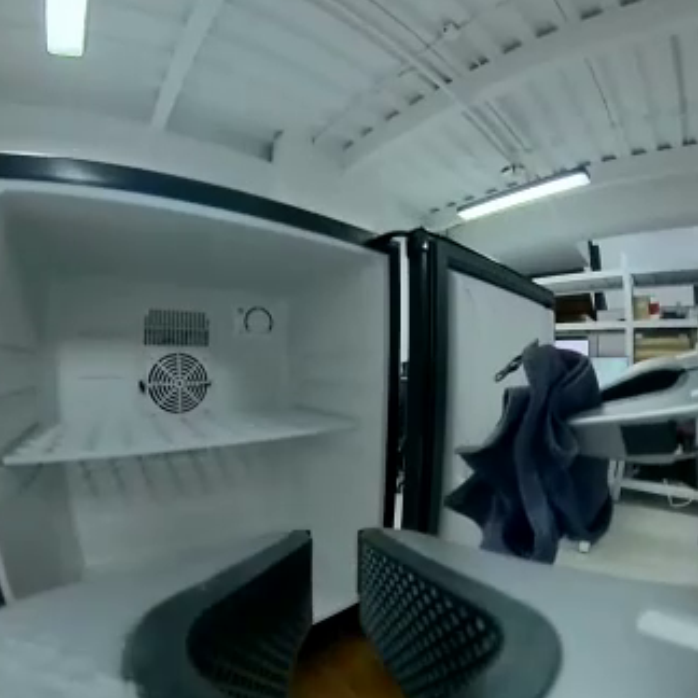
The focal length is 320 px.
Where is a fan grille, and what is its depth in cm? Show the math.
Pixel: (179, 382)
Edge pixels: (156, 404), (199, 361)
Size in pixels = √((199 − 156)² + (404 − 361)²) = 61 px
Actual size ≈ 8.1 cm
Distance from the camera = focal length × actual size / size in pixels = 320 × 8.1 / 61 = 42.5 cm
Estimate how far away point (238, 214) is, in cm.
25.5
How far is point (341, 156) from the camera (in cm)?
257.5
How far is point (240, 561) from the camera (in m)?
0.083
